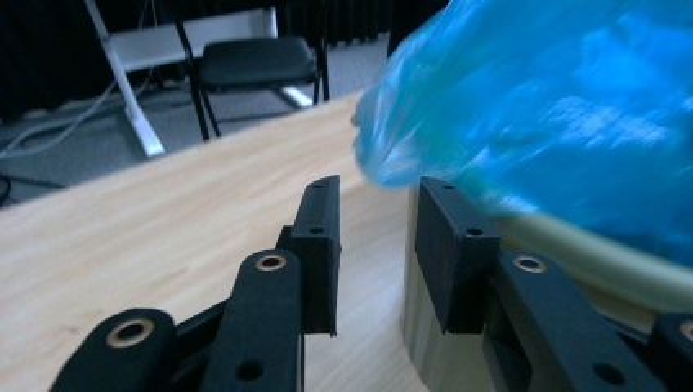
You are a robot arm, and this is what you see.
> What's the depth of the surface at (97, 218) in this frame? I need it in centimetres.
37.6 cm
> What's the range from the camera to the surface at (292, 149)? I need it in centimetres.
48.1 cm
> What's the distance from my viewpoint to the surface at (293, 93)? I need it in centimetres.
182.8 cm
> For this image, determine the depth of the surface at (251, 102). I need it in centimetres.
179.2 cm
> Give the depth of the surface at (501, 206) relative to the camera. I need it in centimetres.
12.9 cm
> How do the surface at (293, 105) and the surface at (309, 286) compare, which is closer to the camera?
the surface at (309, 286)
